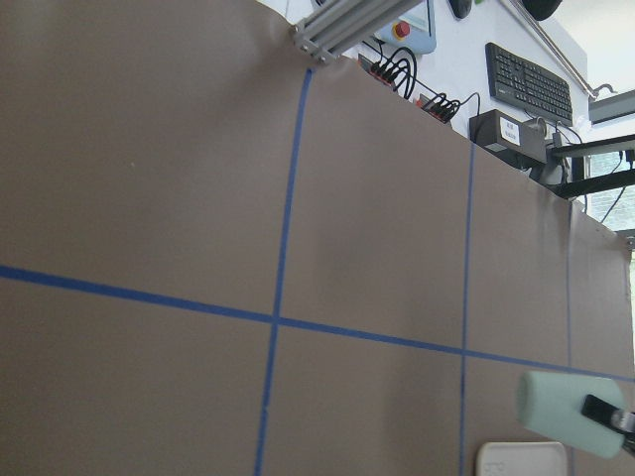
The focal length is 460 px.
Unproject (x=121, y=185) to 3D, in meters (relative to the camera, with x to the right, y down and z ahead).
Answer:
(-0.203, -0.056, 0.476)

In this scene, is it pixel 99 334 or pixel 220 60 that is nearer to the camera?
pixel 99 334

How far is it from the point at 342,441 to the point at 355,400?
2.21 inches

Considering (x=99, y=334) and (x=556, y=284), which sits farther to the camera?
(x=556, y=284)

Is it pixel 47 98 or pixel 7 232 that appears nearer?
pixel 7 232

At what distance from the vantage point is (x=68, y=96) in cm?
45.4

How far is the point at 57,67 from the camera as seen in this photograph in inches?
17.73

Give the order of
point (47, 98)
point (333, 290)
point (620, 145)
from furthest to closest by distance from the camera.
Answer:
point (620, 145) > point (333, 290) > point (47, 98)

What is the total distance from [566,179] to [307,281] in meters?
0.981

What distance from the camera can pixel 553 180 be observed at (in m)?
1.223

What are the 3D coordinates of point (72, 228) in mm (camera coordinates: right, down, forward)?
(-236, -11, 444)

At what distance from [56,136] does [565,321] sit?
104.9 centimetres

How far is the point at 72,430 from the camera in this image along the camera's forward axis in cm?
42.5

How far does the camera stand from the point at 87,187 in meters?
0.456

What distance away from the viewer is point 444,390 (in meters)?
0.758

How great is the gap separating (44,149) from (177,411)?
0.293m

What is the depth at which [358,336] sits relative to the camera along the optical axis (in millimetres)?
655

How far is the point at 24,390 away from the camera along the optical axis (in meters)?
0.405

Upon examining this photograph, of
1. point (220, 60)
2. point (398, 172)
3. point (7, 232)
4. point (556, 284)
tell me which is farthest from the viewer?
point (556, 284)

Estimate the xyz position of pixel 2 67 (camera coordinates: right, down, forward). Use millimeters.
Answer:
(-290, -159, 421)

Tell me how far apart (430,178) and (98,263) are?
550mm

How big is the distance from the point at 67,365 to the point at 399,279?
0.468 meters

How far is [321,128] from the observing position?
65.4 cm
